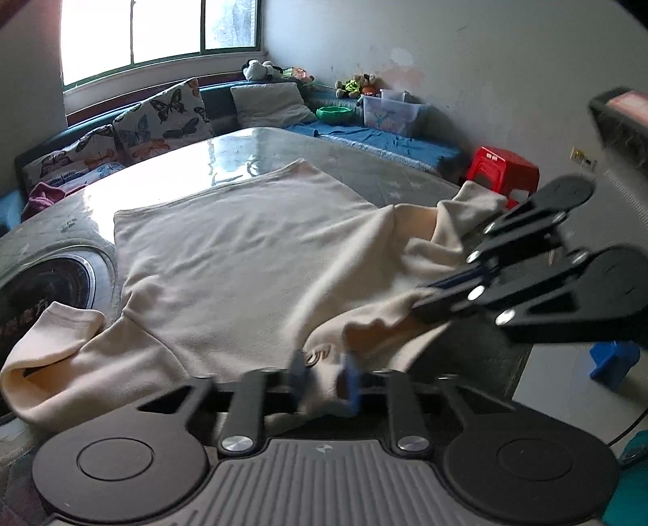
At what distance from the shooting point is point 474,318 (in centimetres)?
21.9

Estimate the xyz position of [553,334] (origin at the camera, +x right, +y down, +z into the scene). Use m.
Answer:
(0.097, 0.021, 0.099)

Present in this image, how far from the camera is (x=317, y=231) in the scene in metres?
0.283

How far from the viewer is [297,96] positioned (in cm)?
206.7

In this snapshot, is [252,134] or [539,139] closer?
[252,134]

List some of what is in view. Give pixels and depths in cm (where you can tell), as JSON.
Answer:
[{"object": "glass-topped table", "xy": [251, 150]}, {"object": "blue stool", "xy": [614, 362]}, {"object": "red stool", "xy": [502, 170], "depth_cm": 119.0}, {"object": "cream long-sleeved shirt", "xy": [251, 259], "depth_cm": 23.3}]

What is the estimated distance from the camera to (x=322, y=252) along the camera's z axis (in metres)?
0.260

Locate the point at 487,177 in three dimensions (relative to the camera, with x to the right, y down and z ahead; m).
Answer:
(0.852, -0.560, 1.332)

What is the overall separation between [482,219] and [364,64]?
2343 millimetres

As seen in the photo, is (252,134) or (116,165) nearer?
(252,134)

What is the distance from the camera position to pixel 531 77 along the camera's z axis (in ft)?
3.910

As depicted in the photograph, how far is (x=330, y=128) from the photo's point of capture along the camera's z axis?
1887mm

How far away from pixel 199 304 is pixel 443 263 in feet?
0.649

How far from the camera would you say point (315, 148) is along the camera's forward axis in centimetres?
53.6

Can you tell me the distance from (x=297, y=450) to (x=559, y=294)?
0.122 m

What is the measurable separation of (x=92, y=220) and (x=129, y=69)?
243.9cm

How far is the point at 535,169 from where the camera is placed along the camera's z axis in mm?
1186

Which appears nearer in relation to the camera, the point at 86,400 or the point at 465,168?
the point at 86,400
